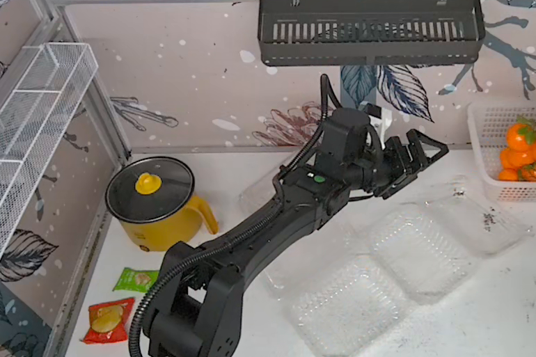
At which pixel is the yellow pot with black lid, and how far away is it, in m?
(156, 206), 1.050 m
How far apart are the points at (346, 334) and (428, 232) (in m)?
0.28
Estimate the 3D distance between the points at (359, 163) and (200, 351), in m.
0.36
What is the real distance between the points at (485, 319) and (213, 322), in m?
0.60
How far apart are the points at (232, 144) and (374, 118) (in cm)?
54.6
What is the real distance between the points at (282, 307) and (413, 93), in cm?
57.8
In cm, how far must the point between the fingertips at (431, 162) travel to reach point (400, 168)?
10.8
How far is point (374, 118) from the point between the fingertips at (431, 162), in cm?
12.4
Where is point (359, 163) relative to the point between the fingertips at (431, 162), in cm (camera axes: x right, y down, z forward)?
-12.7, 0.8, -9.9
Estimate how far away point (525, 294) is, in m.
0.99
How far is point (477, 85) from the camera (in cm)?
116.1
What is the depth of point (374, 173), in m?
0.78
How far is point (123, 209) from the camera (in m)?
1.04
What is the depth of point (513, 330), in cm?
93.3
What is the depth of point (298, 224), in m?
0.64
